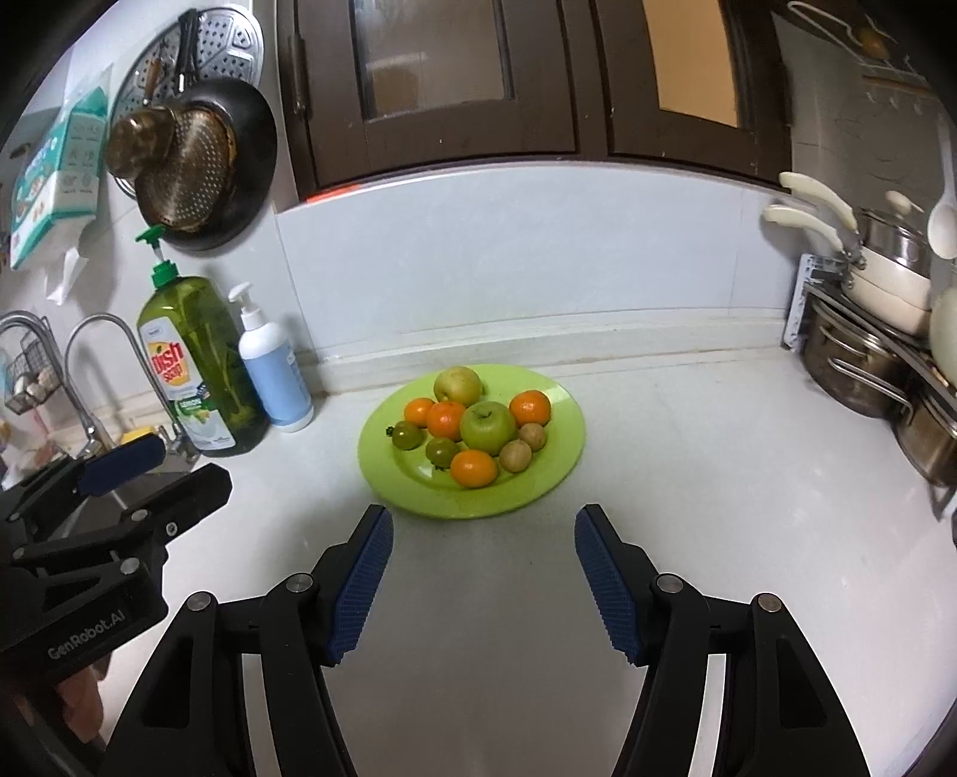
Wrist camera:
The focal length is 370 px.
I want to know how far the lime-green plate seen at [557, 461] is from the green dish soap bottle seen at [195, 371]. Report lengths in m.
0.381 m
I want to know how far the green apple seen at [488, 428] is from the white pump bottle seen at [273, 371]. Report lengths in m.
0.244 m
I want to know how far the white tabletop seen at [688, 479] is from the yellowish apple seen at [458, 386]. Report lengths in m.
0.238 m
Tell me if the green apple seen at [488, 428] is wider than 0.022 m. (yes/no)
yes
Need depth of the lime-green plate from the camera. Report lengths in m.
0.308 m
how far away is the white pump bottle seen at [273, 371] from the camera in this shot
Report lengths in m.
0.354 m
